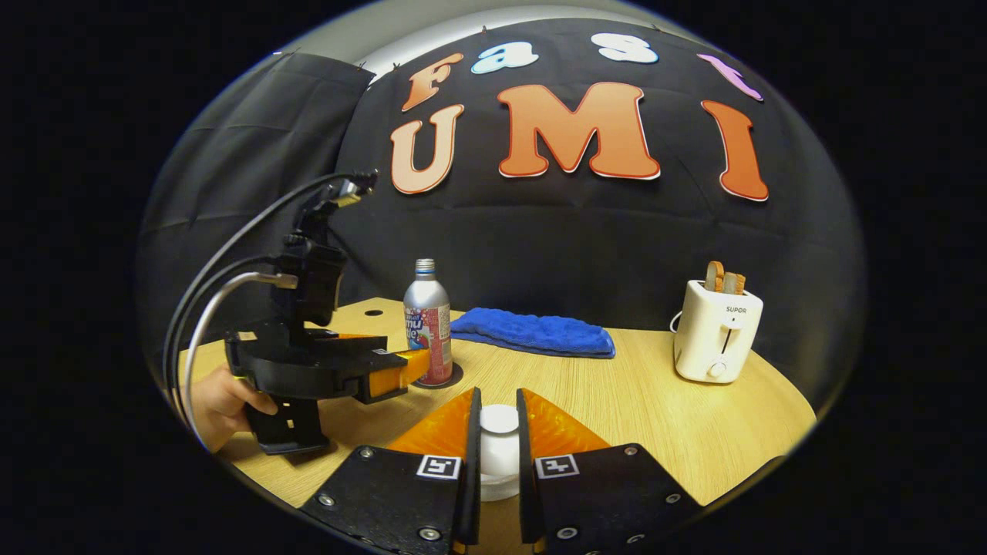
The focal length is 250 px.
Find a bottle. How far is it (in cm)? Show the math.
Location: (428, 327)
Edge pixels: (406, 326), (450, 319)
Span in the image = √((450 − 406)² + (326 − 319)²) = 45 px
True span ≈ 5.9 cm
Distance = focal length × true span / span in the image = 250 × 5.9 / 45 = 32.8 cm
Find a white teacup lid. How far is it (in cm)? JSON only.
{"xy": [500, 420], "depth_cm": 11.3}
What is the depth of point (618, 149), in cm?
40.0
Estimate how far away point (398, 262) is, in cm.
72.9
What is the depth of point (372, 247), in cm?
76.7
